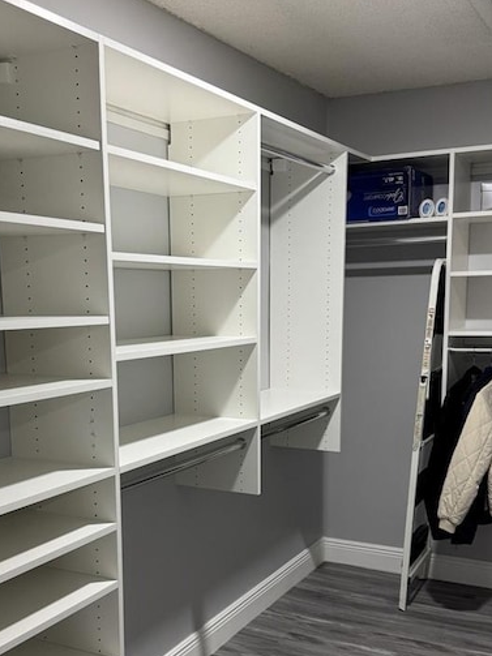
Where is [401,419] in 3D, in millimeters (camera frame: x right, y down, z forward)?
(842, 499, 4252)

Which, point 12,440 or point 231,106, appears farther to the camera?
point 231,106

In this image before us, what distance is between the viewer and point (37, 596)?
1.96m

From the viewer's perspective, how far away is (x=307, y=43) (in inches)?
133

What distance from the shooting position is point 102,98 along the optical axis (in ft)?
6.64

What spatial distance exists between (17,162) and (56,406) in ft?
2.17

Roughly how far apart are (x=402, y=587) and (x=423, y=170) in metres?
2.10

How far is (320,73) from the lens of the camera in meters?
3.86

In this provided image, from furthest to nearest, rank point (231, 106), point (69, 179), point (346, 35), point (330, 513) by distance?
point (330, 513) > point (346, 35) > point (231, 106) > point (69, 179)

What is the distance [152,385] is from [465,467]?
1.54m

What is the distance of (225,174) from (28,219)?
1.19 m

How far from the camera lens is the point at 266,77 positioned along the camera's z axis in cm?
369

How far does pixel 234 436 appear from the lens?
2833 mm

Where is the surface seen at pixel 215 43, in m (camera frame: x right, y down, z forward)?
(-0.12, -1.13, 3.29)

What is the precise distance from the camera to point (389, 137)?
4.25 m

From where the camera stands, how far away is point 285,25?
3128 mm

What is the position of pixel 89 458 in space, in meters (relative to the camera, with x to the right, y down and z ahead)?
(-0.42, 0.35, 2.09)

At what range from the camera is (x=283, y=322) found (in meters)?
3.80

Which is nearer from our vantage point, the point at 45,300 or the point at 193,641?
the point at 45,300

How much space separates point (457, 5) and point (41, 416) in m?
2.06

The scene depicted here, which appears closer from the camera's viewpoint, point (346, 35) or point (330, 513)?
point (346, 35)

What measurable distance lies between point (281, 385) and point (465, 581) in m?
1.51

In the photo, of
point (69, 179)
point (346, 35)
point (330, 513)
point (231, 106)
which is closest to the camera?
point (69, 179)
